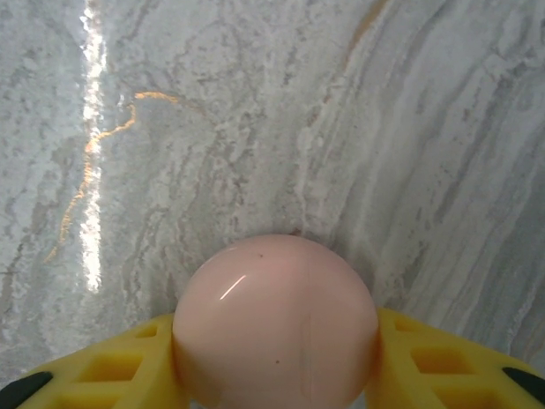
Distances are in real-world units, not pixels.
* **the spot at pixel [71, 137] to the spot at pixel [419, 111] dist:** 8.7cm.
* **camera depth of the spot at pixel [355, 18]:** 8.1cm.
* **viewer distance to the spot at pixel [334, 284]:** 7.8cm.
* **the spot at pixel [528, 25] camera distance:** 8.3cm.
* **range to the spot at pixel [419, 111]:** 8.6cm.
